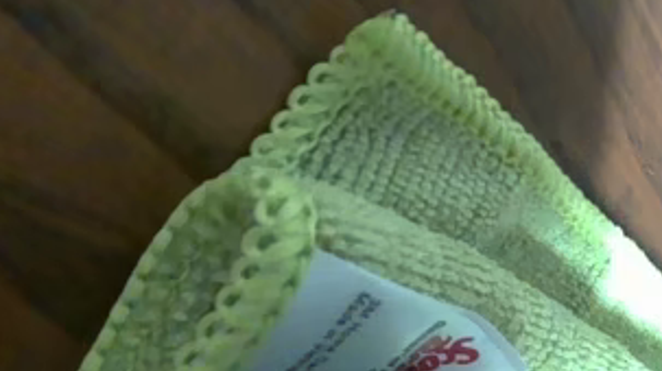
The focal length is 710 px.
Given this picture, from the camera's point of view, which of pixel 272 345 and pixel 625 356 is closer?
pixel 272 345

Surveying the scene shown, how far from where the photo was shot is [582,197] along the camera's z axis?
0.104 meters

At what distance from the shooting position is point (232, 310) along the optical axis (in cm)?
6.3

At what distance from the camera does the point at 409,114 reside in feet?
0.259

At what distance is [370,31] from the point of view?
0.074 m

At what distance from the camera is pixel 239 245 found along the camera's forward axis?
6.5 cm

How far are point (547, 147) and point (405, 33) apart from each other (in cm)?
3.7

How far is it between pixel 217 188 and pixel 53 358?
0.074ft

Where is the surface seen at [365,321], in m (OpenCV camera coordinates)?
(0.004, 0.014, 0.072)

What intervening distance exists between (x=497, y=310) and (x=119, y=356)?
0.145 ft

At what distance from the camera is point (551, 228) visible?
0.327 feet

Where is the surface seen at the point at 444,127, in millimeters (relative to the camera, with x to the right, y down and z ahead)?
(13, -7, 82)

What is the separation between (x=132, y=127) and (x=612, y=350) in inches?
3.41

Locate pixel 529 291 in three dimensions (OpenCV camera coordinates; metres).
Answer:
(0.027, 0.014, 0.095)

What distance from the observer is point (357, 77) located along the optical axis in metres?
0.074

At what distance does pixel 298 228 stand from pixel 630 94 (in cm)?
7.3

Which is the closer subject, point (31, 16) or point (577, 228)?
point (31, 16)

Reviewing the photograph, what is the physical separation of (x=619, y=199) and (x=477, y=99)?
5.0 cm

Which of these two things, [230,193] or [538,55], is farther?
[538,55]

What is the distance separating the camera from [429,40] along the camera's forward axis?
8.1 cm

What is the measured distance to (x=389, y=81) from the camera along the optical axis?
0.076 m

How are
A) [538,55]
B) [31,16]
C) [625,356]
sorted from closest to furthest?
[31,16] < [538,55] < [625,356]

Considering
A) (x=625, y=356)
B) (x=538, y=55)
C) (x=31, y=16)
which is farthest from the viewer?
(x=625, y=356)
